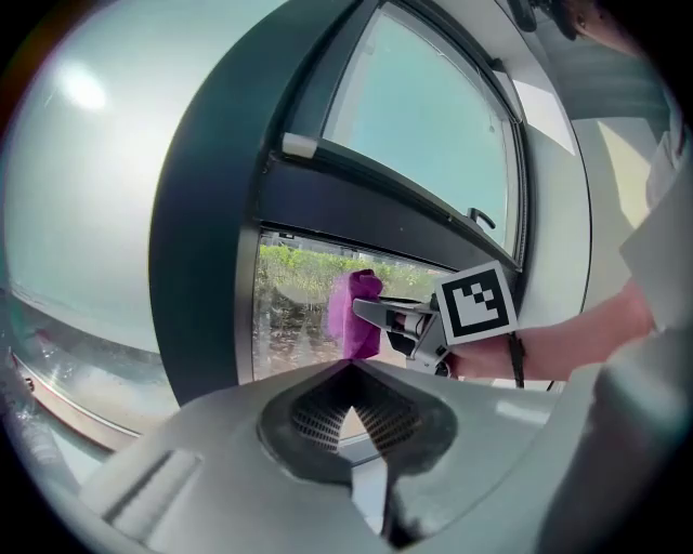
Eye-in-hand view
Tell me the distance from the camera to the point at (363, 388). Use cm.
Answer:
9 cm
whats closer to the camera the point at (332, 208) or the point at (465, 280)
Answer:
the point at (465, 280)
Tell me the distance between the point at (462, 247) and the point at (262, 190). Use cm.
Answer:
35 cm
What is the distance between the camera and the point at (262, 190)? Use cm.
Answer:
13 cm
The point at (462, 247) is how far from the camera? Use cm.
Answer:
29 cm
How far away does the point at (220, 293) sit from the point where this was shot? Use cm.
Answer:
11 cm
